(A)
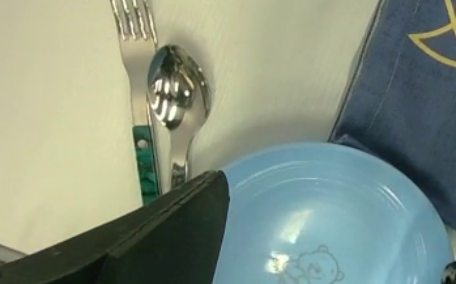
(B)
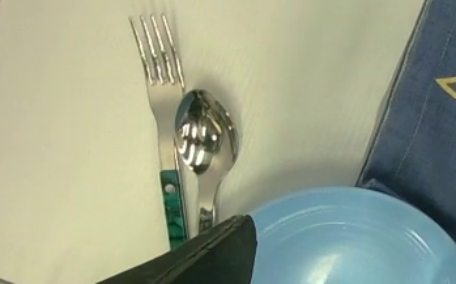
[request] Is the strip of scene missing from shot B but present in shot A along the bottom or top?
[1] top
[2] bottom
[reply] 2
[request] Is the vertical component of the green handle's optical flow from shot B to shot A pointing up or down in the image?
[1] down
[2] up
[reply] 2
